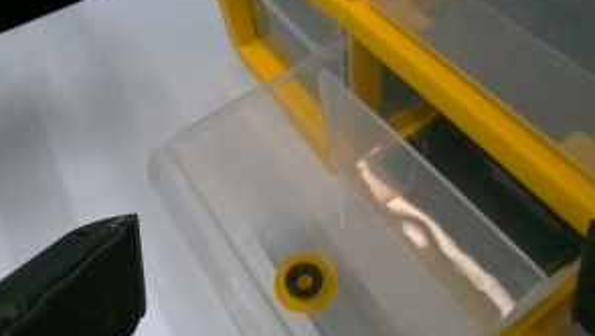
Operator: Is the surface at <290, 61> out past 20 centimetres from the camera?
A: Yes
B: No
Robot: A
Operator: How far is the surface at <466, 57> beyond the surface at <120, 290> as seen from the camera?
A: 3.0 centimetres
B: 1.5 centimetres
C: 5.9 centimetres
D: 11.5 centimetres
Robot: C
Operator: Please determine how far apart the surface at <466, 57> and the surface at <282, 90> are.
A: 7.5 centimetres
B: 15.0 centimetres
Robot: A
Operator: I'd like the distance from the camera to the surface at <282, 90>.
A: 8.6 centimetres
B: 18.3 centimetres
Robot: B
